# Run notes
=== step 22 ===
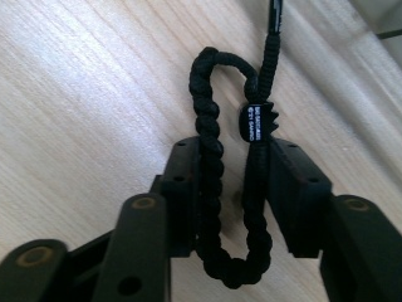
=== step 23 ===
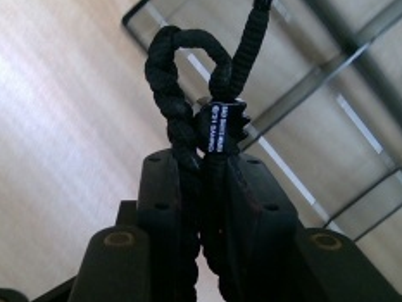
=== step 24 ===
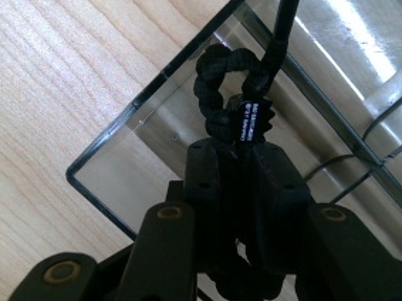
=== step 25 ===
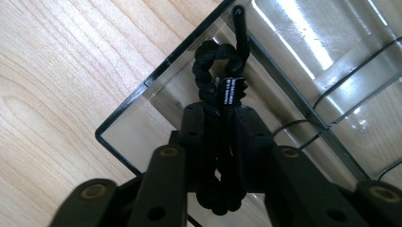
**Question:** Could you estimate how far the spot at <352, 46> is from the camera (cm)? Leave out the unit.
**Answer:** 9.8

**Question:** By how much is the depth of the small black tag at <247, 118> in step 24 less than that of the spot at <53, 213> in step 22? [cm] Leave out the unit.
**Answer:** 3.5

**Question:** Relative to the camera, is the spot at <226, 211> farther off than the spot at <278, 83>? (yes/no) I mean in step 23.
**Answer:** No.

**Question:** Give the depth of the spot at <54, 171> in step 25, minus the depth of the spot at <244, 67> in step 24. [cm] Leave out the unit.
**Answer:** 4.6

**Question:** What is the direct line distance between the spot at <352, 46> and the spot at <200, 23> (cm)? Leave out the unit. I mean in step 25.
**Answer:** 7.3

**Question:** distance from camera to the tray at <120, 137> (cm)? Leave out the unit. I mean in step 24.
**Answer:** 12.0

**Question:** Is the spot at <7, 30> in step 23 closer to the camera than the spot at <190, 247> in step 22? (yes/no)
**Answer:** No.

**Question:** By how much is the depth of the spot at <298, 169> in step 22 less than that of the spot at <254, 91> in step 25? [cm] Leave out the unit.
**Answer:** 3.3

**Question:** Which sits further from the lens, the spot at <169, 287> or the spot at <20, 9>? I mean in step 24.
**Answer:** spot at <20, 9>

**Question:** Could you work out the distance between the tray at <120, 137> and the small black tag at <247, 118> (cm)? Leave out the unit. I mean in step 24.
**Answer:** 5.7

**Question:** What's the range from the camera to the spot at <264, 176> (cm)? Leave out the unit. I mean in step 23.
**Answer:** 8.4

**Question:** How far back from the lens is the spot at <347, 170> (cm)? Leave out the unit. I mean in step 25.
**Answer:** 11.5

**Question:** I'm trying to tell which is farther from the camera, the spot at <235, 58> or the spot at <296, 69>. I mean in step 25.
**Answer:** spot at <296, 69>

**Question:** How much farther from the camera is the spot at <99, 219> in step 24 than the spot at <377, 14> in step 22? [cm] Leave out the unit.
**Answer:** 3.8

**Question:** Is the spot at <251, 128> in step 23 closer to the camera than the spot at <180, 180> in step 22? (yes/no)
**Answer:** No.

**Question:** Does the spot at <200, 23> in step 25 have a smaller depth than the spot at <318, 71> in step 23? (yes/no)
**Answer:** Yes.

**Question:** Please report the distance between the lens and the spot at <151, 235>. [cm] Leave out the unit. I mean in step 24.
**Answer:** 6.1

